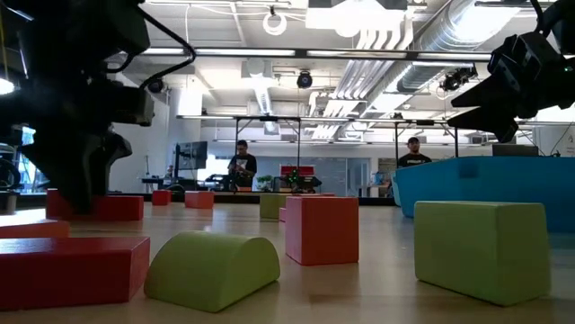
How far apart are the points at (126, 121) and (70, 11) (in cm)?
11.8
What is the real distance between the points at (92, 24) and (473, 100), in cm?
45.7
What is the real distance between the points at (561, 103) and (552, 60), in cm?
10.6
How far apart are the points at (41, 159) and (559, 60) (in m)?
0.542
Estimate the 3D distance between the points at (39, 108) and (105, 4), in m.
0.119
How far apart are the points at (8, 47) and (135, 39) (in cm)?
15.2
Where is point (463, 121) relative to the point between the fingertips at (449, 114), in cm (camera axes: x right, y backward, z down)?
2.8, -1.3, 0.8
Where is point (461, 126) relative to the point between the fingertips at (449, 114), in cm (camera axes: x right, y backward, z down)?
2.5, -1.2, 1.6
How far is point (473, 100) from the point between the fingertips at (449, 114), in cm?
4.2
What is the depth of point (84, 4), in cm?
28.4
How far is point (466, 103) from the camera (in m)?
0.399
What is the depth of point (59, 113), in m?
0.235
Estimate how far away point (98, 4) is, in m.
0.279
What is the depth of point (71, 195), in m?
0.284
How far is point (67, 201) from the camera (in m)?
0.284
